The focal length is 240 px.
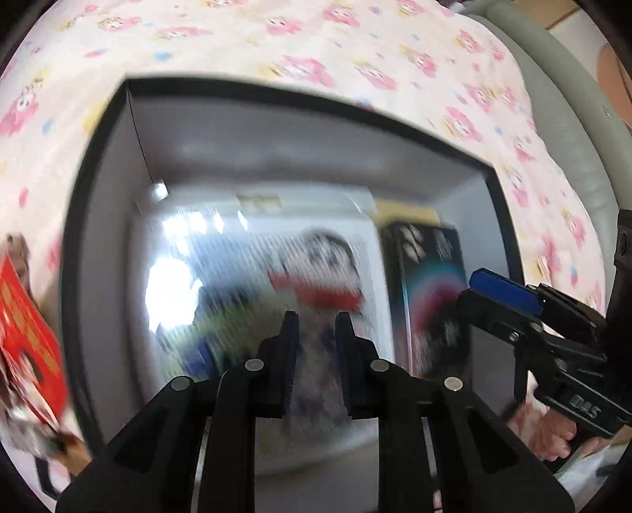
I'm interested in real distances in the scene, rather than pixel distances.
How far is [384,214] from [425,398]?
0.158 meters

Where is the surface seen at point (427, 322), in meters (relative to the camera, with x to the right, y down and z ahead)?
(0.097, 0.056, 0.186)

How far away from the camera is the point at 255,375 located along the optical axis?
0.068m

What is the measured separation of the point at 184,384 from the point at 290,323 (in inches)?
2.07

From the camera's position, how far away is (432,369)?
178 millimetres

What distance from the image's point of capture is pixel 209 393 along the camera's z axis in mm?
63

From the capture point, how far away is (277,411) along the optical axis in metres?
0.061

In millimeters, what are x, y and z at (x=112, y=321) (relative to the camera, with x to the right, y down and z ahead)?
(-123, 39, 106)

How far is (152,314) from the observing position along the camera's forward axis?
121mm

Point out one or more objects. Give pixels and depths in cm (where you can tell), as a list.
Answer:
- rainbow ring (430, 284)
- cartoon-print packet (252, 276): 14.1 cm
- red printed packet (31, 327)
- black open box (98, 166)

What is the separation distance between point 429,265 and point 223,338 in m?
0.175

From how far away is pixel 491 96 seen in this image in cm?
39.5

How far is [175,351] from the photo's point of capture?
0.118 m

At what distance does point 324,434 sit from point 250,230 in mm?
148

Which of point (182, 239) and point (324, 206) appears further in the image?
point (324, 206)

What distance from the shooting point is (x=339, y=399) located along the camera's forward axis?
5.71 inches

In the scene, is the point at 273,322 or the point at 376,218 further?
the point at 376,218

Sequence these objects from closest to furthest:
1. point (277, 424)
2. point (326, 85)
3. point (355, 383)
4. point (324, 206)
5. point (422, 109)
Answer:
point (355, 383) < point (277, 424) < point (324, 206) < point (326, 85) < point (422, 109)
